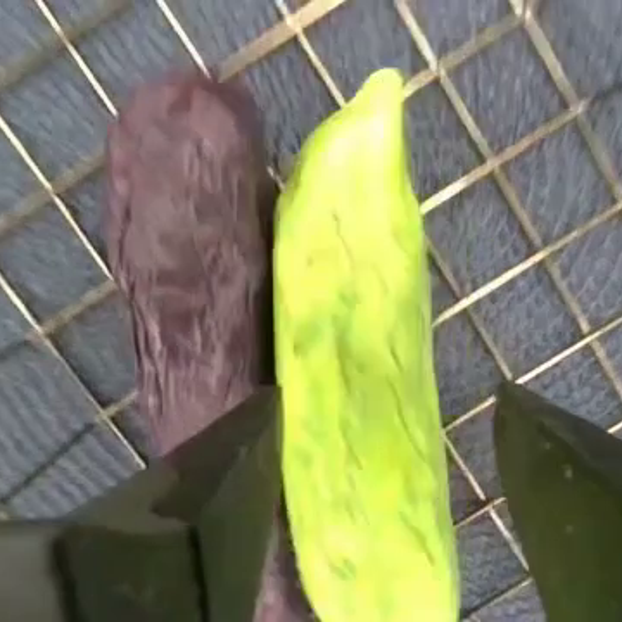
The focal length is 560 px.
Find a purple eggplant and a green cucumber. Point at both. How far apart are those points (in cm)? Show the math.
Purple eggplant: at (182, 242), depth ≈ 12.2 cm
Green cucumber: at (355, 329), depth ≈ 11.8 cm
Gap in the image plane ≈ 4.2 cm
Depth gap = 12.2 − 11.8 = 0.4 cm
Distance = √(gap in the image plane² + depth gap²) = √(4.2² + 0.4²) = 4.2 cm
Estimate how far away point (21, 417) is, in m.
0.160
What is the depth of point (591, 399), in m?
0.166
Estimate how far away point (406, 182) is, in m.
0.120
